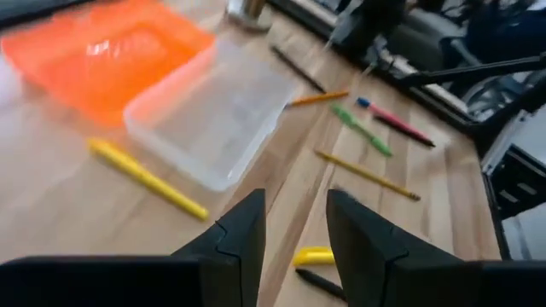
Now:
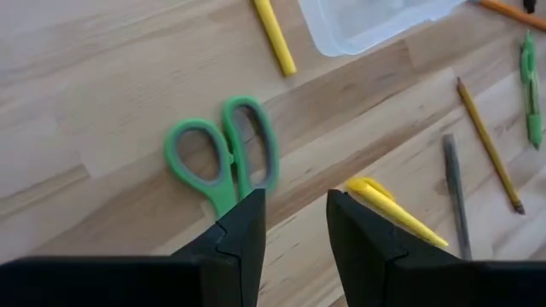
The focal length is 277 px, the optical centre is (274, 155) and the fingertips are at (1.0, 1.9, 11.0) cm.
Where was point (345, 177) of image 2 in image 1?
[289, 259]
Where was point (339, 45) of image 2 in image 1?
[224, 181]
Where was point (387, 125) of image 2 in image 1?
[292, 206]
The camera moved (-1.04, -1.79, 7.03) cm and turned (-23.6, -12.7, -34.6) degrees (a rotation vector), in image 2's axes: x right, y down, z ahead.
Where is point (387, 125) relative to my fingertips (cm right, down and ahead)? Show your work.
In image 1: (292, 206)
Lens distortion: small
Without the rotation = (292, 206) rotated by (23.6, 12.7, 34.6) degrees = (354, 117)
Shift in x = 354 - 387 = -33 px
Pixels from centre = 354 - 274 = 80 px
Depth = (focal length * move right - pixels from centre * move ahead) / shift = (277 * (-1.04) - 80 * 7.03) / (-33) = (-288.08 - 562.4) / (-33) = -850.48 / (-33) = 25.8 cm
Right of the camera = (x - centre x) * depth / focal length = (387 - 274) * 25.8 / 277 = 10.5 cm
Down from the camera = (y - centre y) * depth / focal length = (125 - 155) * 25.8 / 277 = -2.8 cm
From the fingertips = (right, down, depth) - fingertips = (10.5, -2.8, 25.8) - (1.0, 1.9, 11.0) = (9.5, -4.7, 14.8) cm
Between the fingers? no
